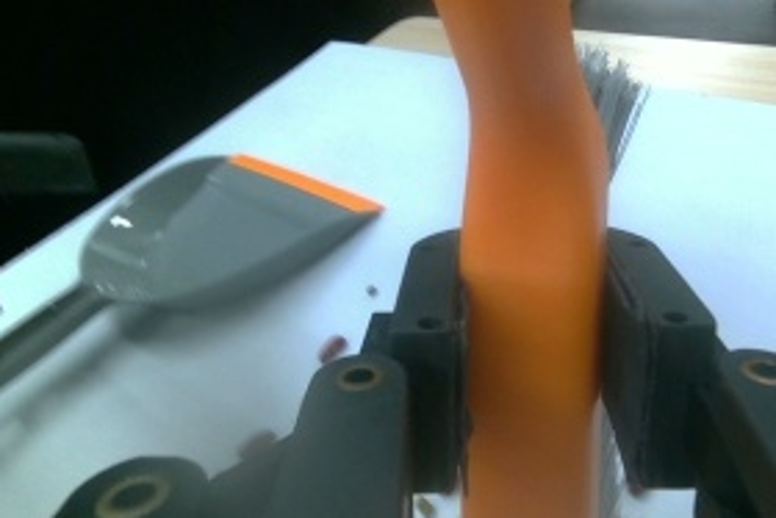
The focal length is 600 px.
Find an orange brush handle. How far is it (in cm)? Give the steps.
Position in the image: (514, 167)
Edges: (461, 246), (602, 233)
Size in the image = sqrt((602 - 461)**2 + (246 - 233)**2) = 142 px
Actual size ~ 2.1 cm
Depth = focal length * actual size / size in the image = 600 * 2.1 / 142 = 8.9 cm
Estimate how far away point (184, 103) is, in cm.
87.5
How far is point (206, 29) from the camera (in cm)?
88.7
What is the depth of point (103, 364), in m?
0.348
